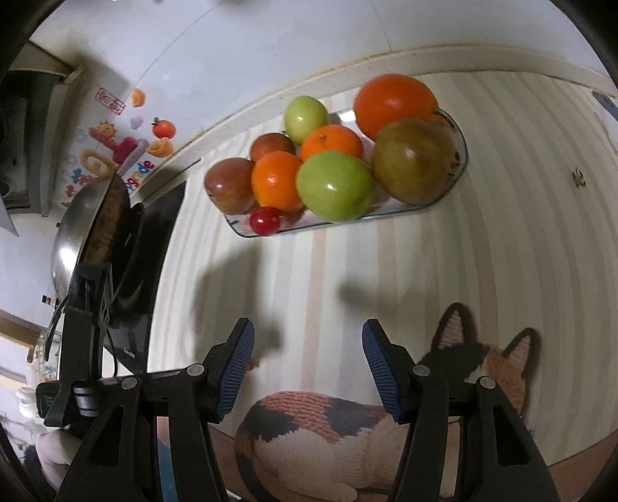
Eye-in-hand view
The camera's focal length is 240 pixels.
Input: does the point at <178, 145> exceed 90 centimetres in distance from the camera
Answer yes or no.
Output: No.
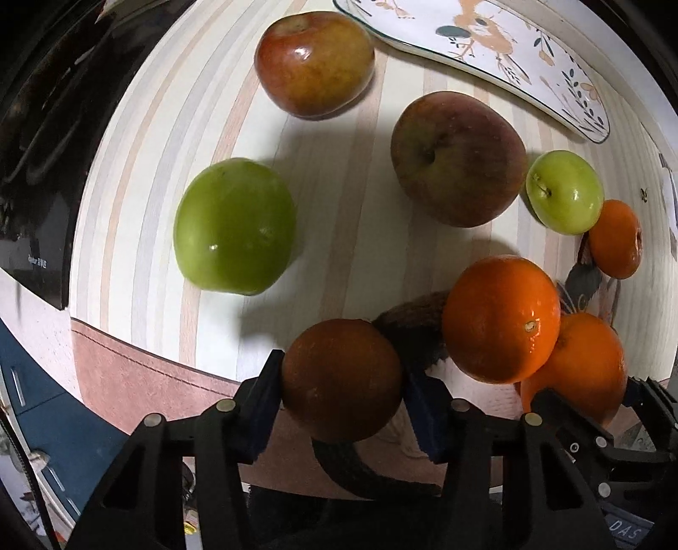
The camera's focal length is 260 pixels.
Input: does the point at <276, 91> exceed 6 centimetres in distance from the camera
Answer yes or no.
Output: Yes.
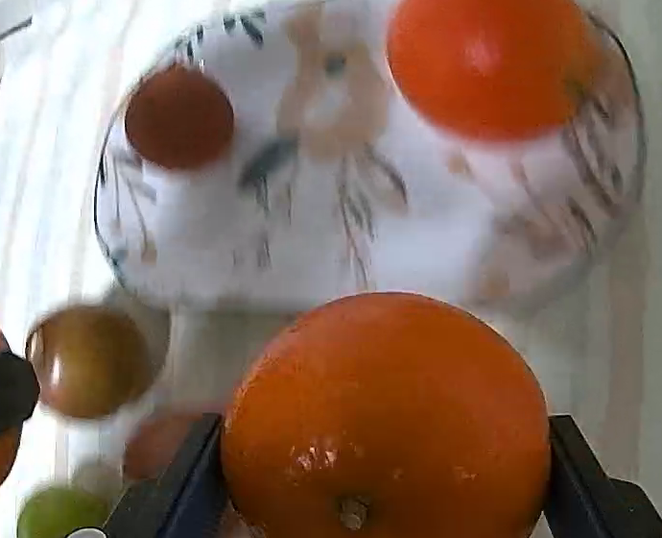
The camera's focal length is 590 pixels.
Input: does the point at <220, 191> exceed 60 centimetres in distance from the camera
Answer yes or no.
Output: No.
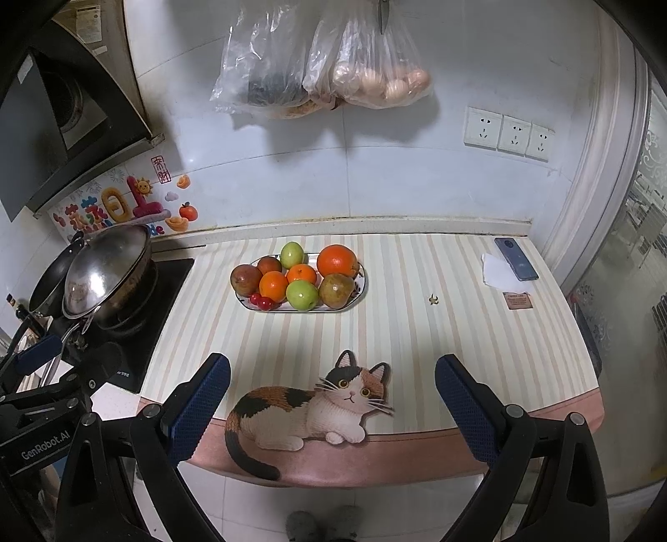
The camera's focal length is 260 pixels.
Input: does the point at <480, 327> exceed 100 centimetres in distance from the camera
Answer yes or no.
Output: No.
